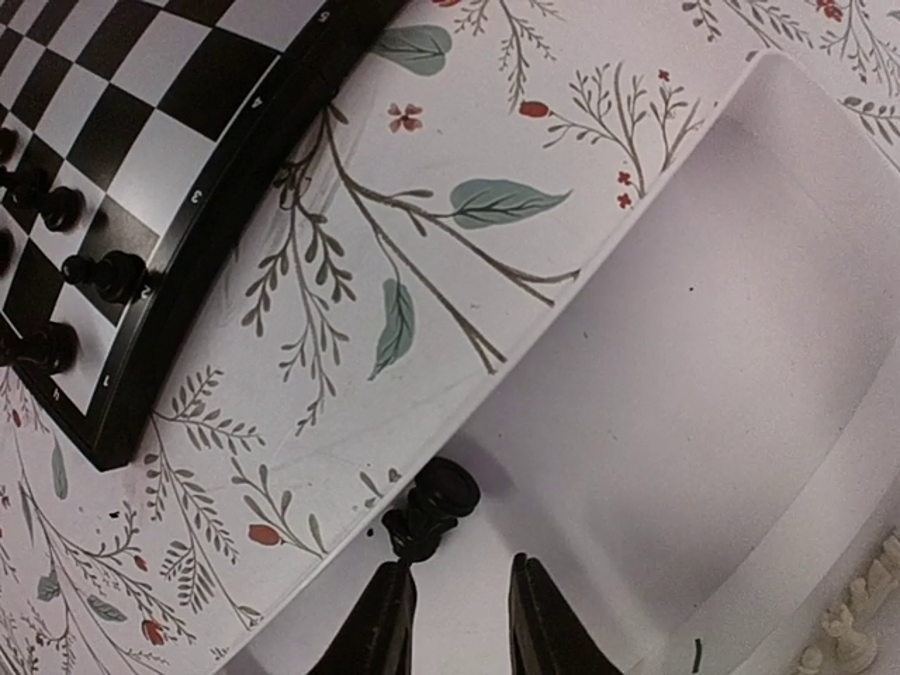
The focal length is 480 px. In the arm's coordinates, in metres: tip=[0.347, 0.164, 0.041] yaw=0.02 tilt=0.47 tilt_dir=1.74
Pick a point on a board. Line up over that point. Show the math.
Board: at (163, 108)
Going straight down, the gripper lands at: (466, 525)
Offset right in the picture ~ -0.092 m
Offset up in the picture ~ 0.126 m
Picture right, in the arm's axes = (cos(yaw), sin(yaw)) = (cos(0.02), sin(0.02)) = (1.000, 0.020)
Picture up, in the arm's axes = (-sin(yaw), cos(yaw)) = (-0.020, 1.000)
Move = offset right * picture right + offset up * picture up = -0.092 * (1.000, 0.020) + 0.126 * (-0.020, 1.000) = (-0.095, 0.124) m
Target = tip + move = (0.347, 0.164) + (-0.095, 0.124) = (0.252, 0.288) m
Distance to move = sqrt((-0.095)**2 + 0.124**2) = 0.156 m
Lined up before the move (within 0.02 m)? 0.156 >= 0.02, so no
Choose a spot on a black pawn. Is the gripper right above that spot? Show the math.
Black pawn: at (117, 274)
Going straight down, the gripper lands at: (466, 525)
Offset right in the picture ~ -0.099 m
Offset up in the picture ~ 0.072 m
Picture right, in the arm's axes = (cos(yaw), sin(yaw)) = (cos(0.02), sin(0.02)) = (1.000, 0.020)
Picture up, in the arm's axes = (-sin(yaw), cos(yaw)) = (-0.020, 1.000)
Move = offset right * picture right + offset up * picture up = -0.099 * (1.000, 0.020) + 0.072 * (-0.020, 1.000) = (-0.100, 0.070) m
Target = tip + move = (0.347, 0.164) + (-0.100, 0.070) = (0.247, 0.234) m
Distance to move = sqrt((-0.100)**2 + 0.070**2) = 0.122 m
Lined up (within 0.02 m)? 0.122 >= 0.02, so no
